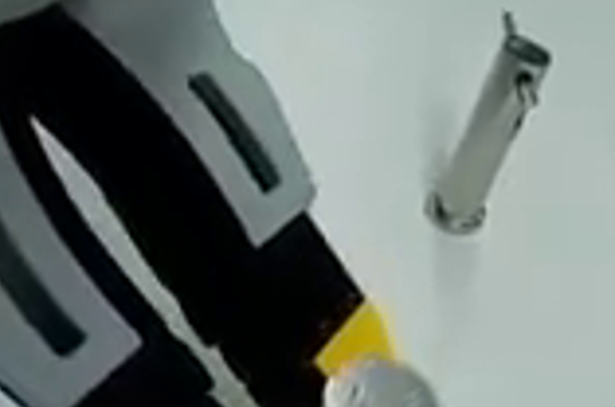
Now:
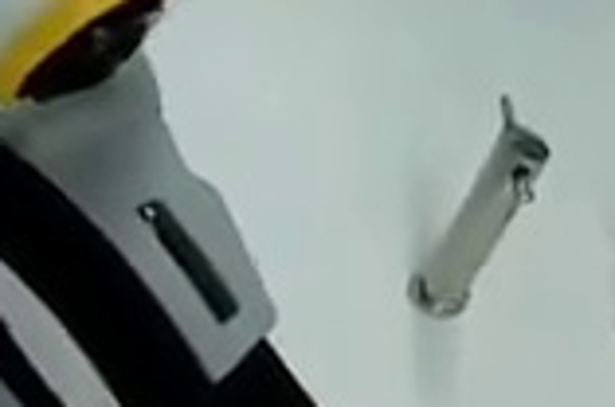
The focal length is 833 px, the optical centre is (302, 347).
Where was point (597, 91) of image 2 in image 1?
[602, 19]
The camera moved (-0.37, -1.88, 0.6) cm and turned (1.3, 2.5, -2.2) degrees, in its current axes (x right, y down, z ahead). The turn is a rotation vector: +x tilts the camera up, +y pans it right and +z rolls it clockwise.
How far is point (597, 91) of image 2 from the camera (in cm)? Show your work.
In image 1: (602, 19)
Lens distortion: too large to triangulate
Depth by eye ≈ 34.4 cm
